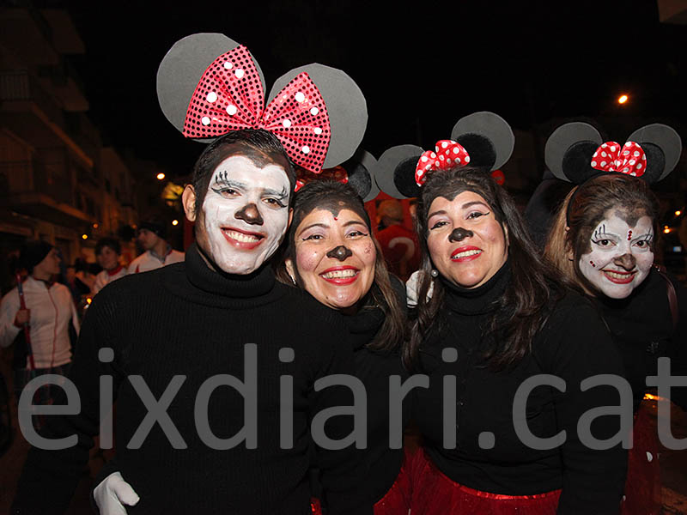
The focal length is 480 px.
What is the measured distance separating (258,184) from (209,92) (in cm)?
39

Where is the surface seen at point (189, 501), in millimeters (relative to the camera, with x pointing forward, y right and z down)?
(1468, -468, 743)

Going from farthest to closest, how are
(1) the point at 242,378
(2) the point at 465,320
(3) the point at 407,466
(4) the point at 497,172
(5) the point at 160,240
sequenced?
(5) the point at 160,240 > (4) the point at 497,172 > (3) the point at 407,466 > (2) the point at 465,320 > (1) the point at 242,378

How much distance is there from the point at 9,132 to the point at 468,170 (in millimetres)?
20411

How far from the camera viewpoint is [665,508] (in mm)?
3060

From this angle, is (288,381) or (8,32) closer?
(288,381)

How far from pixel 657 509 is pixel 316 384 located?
1919 millimetres

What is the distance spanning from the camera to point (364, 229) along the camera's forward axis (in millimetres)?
2273

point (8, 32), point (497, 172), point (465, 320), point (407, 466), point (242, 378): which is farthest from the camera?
point (8, 32)

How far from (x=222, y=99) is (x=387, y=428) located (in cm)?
151

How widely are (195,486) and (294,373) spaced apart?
45cm

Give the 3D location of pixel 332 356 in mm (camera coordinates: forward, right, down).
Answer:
(1787, -39, 370)

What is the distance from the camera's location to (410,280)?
99.1 inches

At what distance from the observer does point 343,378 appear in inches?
72.2

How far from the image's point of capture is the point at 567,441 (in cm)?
165

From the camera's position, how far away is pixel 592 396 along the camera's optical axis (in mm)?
1577

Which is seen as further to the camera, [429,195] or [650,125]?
[650,125]

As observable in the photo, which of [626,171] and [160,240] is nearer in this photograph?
[626,171]

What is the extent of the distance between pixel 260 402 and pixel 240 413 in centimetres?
7

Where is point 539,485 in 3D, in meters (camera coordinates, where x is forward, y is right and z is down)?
(1.82, 0.76, 0.88)

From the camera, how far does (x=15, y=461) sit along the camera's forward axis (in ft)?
14.6

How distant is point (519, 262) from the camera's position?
1932 mm

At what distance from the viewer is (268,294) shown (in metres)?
1.73
